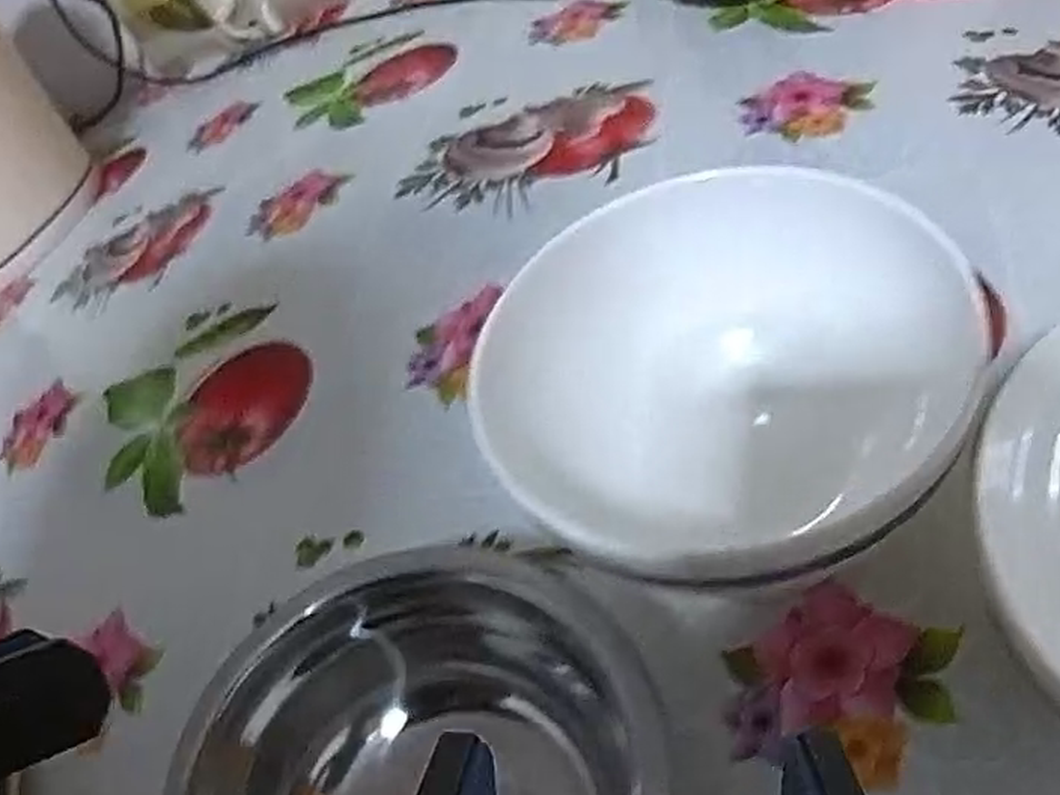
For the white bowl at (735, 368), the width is 10.9cm.
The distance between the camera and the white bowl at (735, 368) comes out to 22.6cm.
